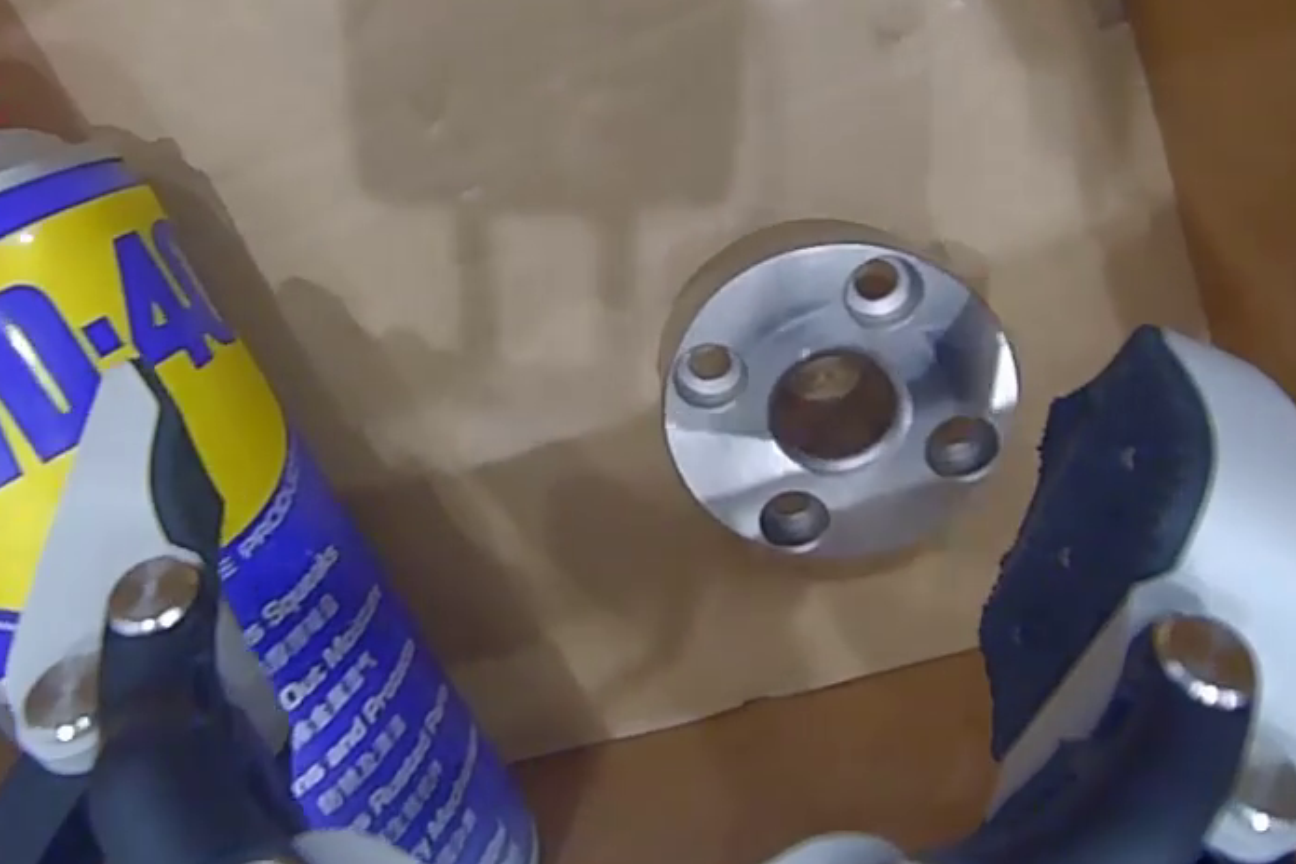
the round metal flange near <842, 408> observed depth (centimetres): 14.9
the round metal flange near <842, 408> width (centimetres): 5.6
